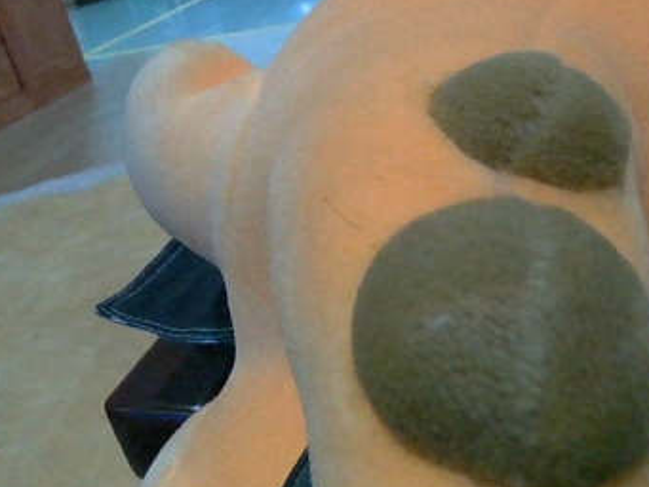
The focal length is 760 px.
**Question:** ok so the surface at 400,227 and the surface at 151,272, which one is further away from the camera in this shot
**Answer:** the surface at 151,272

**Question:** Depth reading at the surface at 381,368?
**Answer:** 2.6 inches

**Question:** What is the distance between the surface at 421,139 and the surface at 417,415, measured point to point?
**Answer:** 1.0 inches

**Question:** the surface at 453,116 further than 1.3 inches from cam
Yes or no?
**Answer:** yes

